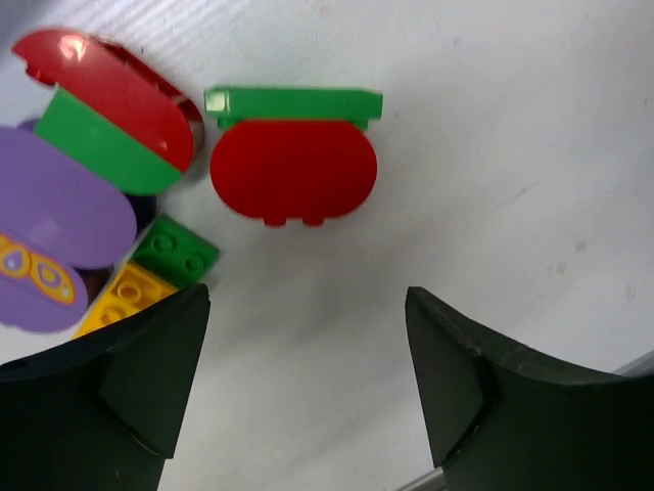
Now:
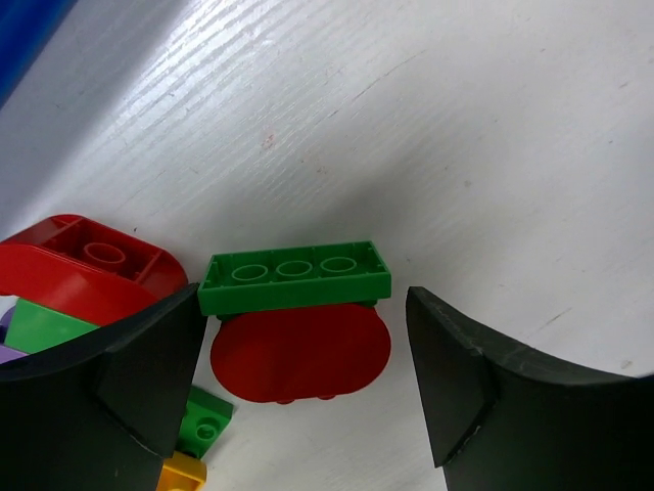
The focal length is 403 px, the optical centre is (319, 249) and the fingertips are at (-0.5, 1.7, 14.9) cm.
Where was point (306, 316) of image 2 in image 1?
[302, 130]
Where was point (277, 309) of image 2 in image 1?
[277, 119]
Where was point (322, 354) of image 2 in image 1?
[313, 172]
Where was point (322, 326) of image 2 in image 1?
[316, 143]
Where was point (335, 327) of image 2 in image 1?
[328, 145]
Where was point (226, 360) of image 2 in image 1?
[224, 169]
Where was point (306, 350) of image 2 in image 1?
[299, 166]
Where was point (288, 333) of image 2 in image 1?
[284, 147]
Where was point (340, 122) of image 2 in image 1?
out of view
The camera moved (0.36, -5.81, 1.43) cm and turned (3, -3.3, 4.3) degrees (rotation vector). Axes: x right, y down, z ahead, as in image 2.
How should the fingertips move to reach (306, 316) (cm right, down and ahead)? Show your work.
Same point in image 1: (302, 130)
Lens distortion: small
Without the rotation = (302, 130) rotated by (-3, 3.3, -4.3) degrees = (317, 153)
Disparity in y = 153 - 316 = -163 px
Pixels from centre = 153 - 249 = -96 px
Depth = (focal length * move down - pixels from centre * move ahead) / disparity = (403 * (-5.81) - (-96) * 1.43) / (-163) = (-2341.43 - (-137.28)) / (-163) = -2204.15 / (-163) = 13.5 cm
Right of the camera = (x - centre x) * depth / focal length = (306 - 319) * 13.5 / 403 = -0.4 cm
Down from the camera = (y - centre y) * depth / focal length = (316 - 249) * 13.5 / 403 = 2.2 cm
Offset = (right, down, depth) - fingertips = (-0.4, 2.2, 13.5) - (-0.5, 1.7, 14.9) = (0.1, 0.5, -1.4) cm
Between the fingers? yes
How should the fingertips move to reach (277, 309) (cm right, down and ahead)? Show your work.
Same point in image 1: (277, 119)
Lens distortion: small
Without the rotation = (277, 119) rotated by (-3, 3.3, -4.3) degrees = (292, 145)
Disparity in y = 145 - 309 = -164 px
Pixels from centre = 145 - 249 = -104 px
Depth = (focal length * move down - pixels from centre * move ahead) / disparity = (403 * (-5.81) - (-104) * 1.43) / (-164) = (-2341.43 - (-148.72)) / (-164) = -2192.71 / (-164) = 13.4 cm
Right of the camera = (x - centre x) * depth / focal length = (277 - 319) * 13.4 / 403 = -1.4 cm
Down from the camera = (y - centre y) * depth / focal length = (309 - 249) * 13.4 / 403 = 2.0 cm
Offset = (right, down, depth) - fingertips = (-1.4, 2.0, 13.4) - (-0.5, 1.7, 14.9) = (-0.9, 0.3, -1.5) cm
Between the fingers? yes
